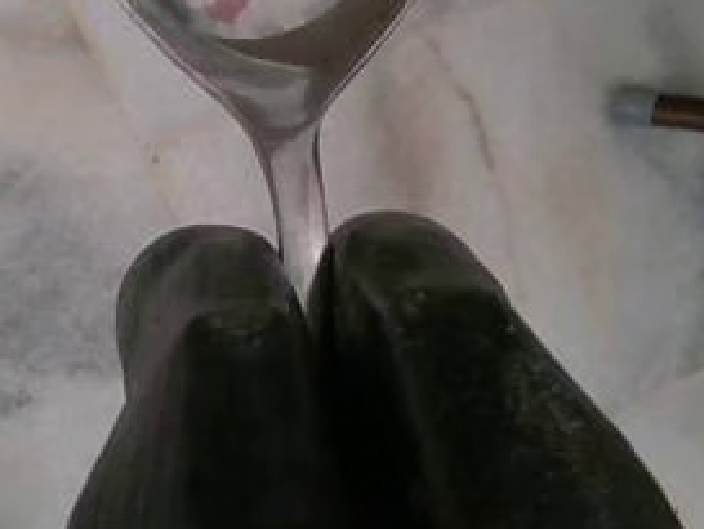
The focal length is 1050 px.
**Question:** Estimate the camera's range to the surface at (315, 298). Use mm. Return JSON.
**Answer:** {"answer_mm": 86}

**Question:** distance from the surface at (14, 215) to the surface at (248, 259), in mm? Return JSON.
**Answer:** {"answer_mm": 581}

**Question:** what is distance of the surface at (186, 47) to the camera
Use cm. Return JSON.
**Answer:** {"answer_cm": 10.8}

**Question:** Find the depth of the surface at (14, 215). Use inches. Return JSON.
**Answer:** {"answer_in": 24.8}

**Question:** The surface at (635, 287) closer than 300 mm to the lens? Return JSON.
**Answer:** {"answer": false}

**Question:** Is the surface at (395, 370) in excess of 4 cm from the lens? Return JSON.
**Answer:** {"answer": true}

